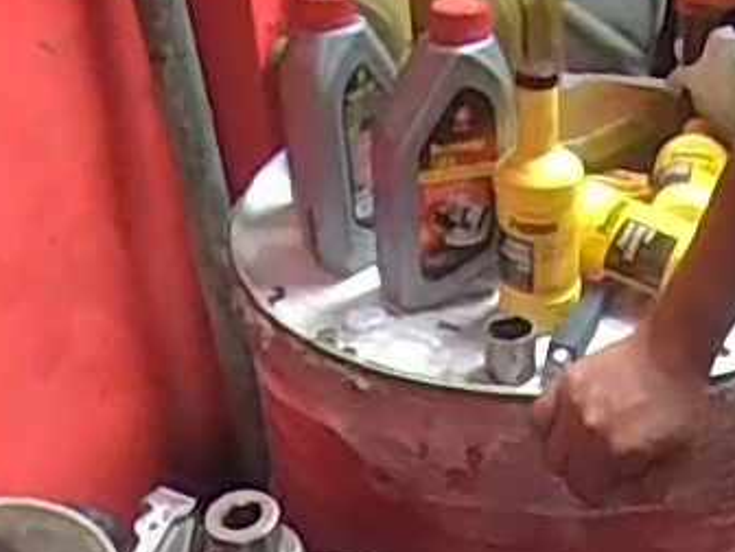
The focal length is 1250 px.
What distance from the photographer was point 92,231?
1.206 m

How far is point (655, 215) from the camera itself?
94.5cm

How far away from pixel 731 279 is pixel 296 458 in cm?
41.6

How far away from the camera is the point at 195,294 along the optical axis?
131.1 centimetres

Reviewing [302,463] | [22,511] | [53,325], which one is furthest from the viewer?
[53,325]

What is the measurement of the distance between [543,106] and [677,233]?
158mm

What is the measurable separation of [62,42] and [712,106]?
23.04 inches

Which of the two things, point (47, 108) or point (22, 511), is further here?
point (47, 108)

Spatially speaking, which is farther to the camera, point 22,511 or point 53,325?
point 53,325

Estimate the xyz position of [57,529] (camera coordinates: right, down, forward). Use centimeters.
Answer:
(-22.3, 18.2, 89.9)

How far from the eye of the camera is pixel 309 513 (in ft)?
3.518

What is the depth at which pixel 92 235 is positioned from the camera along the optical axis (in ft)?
3.967

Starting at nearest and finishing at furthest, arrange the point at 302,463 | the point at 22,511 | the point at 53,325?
the point at 22,511, the point at 302,463, the point at 53,325

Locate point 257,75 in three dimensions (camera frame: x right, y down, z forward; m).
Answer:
(-0.106, -0.192, 1.219)

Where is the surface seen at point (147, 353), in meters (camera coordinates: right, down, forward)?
(-0.228, 0.081, 1.300)

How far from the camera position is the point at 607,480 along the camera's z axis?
83.4cm

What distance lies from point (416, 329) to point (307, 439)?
139 millimetres

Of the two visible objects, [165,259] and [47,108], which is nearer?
[47,108]

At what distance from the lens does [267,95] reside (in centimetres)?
122.4

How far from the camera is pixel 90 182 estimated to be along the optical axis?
1.184 metres

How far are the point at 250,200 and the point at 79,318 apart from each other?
20.1 centimetres

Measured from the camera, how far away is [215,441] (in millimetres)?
1364

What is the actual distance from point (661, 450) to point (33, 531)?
0.451 metres
